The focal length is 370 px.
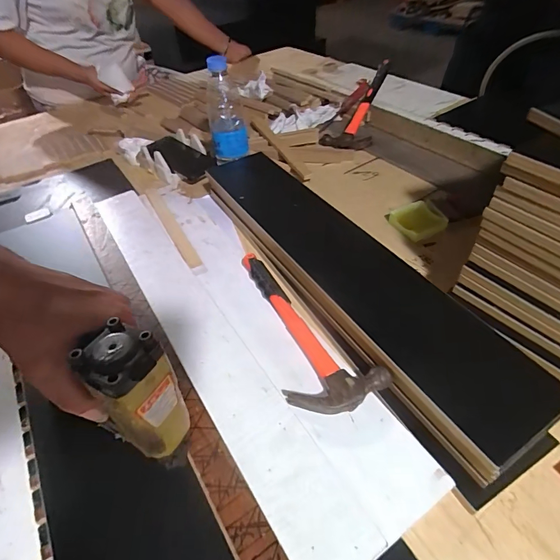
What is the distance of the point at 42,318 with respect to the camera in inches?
8.85

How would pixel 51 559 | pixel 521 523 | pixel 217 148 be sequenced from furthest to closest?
pixel 217 148, pixel 521 523, pixel 51 559

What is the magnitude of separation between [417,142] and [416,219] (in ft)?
0.785

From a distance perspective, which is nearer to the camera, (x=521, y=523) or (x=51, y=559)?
(x=51, y=559)

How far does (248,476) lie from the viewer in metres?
0.324

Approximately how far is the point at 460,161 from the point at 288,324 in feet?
1.640

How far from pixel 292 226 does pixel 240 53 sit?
937 mm

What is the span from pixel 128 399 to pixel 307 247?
0.453 m

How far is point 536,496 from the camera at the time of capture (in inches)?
13.10

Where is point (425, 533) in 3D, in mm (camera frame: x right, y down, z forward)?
(124, 217, 319)

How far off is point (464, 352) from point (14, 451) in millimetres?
609

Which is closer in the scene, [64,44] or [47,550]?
[47,550]

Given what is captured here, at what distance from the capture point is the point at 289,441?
1.134ft

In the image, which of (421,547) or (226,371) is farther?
(226,371)

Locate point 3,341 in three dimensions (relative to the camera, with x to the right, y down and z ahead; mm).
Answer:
(-162, 36, 218)

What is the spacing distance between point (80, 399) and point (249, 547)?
16.5 centimetres

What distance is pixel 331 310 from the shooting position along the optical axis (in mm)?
444

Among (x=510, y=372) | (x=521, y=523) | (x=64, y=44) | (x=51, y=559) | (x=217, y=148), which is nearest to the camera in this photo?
(x=51, y=559)

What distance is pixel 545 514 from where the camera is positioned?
0.324 metres

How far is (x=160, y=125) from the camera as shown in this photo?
90.8 cm

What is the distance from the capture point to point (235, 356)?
1.352ft

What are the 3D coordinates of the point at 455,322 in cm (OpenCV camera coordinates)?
(27.8, 6.8, 59.1)

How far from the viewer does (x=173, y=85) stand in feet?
3.628
